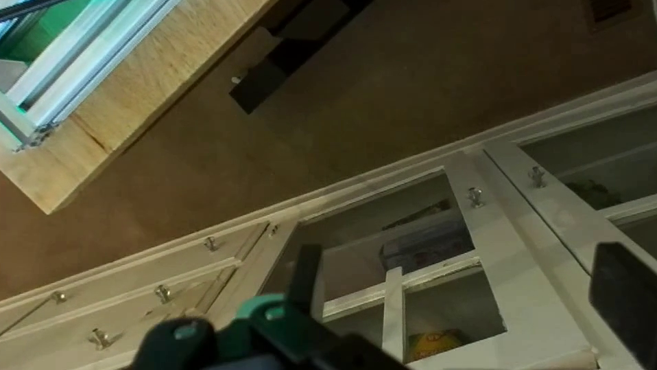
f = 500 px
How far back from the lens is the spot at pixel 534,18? 1.22 m
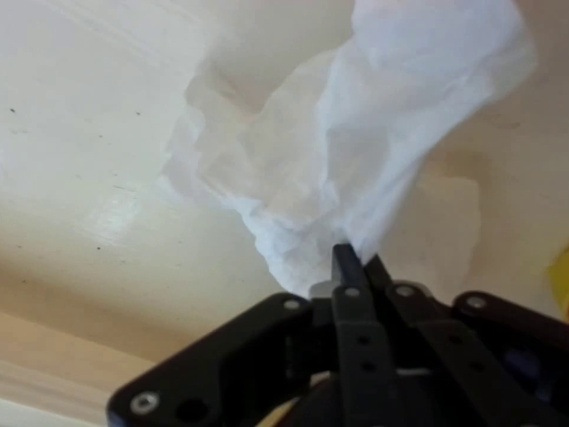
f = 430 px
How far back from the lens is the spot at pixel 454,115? 0.14 m
